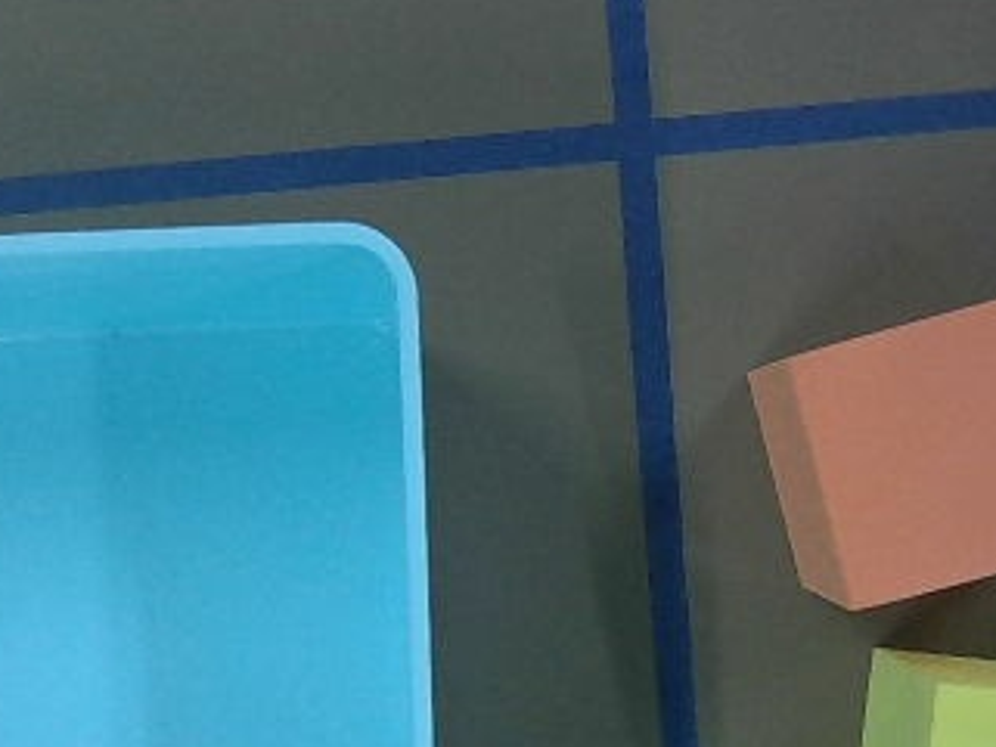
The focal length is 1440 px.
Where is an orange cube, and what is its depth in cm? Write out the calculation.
Pixel: (929, 444)
Edges: (899, 325), (967, 580)
Apparent size = √((967 − 899)² + (580 − 325)²) = 264 px
Actual size ≈ 6.1 cm
Distance = focal length × actual size ÷ apparent size = 1440 × 6.1 ÷ 264 = 33.3 cm
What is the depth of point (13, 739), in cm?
40.4
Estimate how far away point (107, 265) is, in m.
0.305
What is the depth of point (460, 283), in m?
0.393
